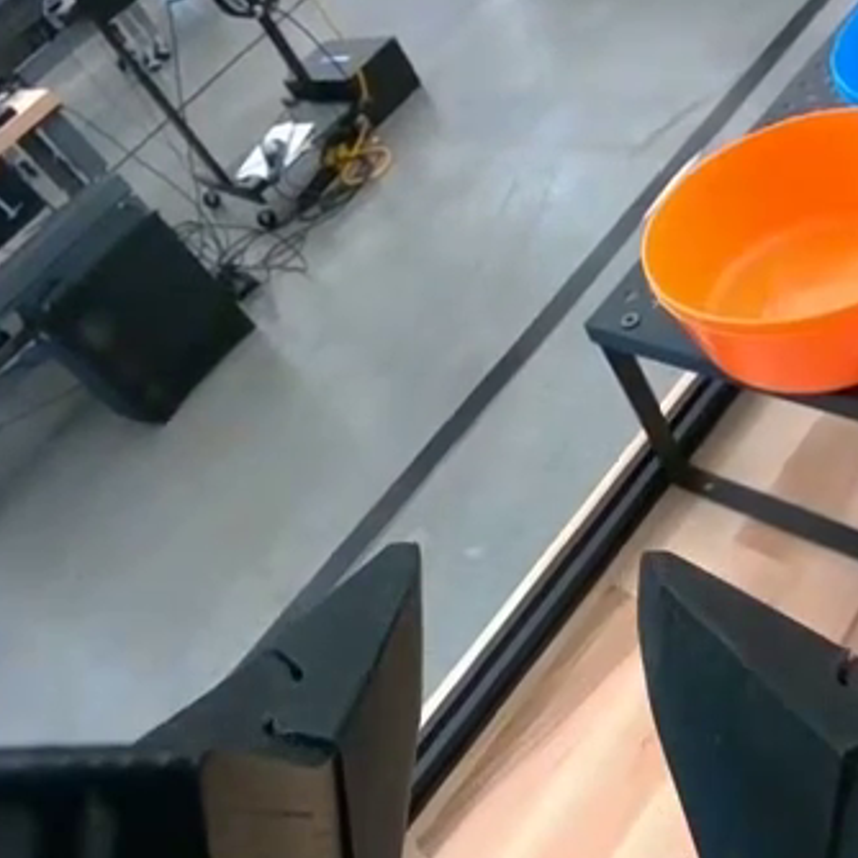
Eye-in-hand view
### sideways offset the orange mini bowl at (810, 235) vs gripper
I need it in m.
right 0.136 m

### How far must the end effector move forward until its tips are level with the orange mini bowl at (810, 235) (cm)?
26.3 cm

